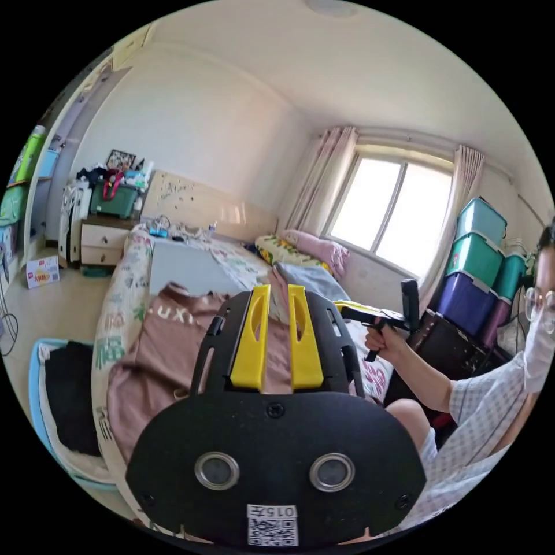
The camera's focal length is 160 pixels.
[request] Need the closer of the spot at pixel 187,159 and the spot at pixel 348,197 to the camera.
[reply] The spot at pixel 187,159.
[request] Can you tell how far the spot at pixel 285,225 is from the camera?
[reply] 8.0 feet.
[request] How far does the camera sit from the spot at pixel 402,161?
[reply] 4.8 feet.
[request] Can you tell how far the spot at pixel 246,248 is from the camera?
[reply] 6.5 feet.
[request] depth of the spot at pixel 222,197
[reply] 6.1 feet.
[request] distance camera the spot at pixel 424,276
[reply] 3.8 feet.
